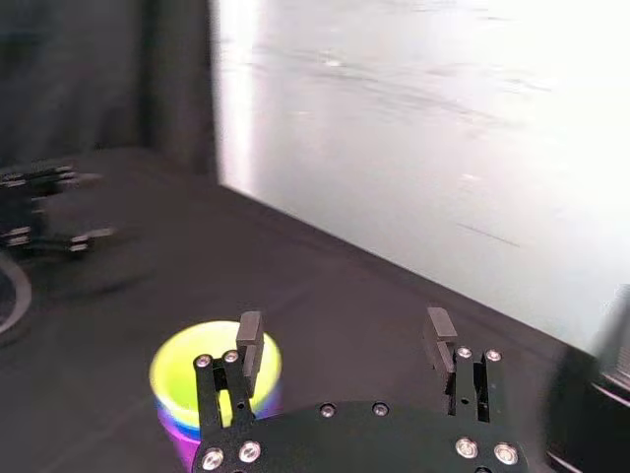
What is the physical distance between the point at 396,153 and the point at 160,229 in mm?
440

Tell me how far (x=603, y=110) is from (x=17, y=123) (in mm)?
900

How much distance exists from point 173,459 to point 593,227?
0.60 m

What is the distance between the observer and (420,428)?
0.12 m

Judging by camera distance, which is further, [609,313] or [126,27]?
[126,27]

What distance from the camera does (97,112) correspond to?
0.74 m

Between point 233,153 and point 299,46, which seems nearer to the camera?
point 299,46

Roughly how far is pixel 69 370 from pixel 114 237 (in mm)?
220

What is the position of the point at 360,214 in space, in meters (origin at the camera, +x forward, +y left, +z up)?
(0.841, -0.091, 0.061)

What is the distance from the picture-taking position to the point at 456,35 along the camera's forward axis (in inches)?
23.11

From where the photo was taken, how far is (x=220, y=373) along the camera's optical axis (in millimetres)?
155

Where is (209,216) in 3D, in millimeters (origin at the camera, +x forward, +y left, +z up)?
(568, 161, 39)

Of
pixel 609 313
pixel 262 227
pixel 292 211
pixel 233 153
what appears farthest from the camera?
pixel 233 153

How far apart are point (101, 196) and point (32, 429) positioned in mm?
405

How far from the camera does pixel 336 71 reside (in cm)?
75.2

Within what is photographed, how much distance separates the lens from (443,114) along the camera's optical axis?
64.5 cm

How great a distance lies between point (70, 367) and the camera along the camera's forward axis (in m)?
0.32

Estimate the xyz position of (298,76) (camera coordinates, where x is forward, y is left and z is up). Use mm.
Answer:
(817, 43, 352)

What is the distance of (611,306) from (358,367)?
18.68 inches

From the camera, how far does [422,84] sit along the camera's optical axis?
649mm

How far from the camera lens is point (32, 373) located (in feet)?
1.04

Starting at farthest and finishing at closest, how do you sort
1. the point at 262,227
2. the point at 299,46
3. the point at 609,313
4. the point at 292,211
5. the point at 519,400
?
the point at 292,211
the point at 299,46
the point at 609,313
the point at 262,227
the point at 519,400

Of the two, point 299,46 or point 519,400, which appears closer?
point 519,400
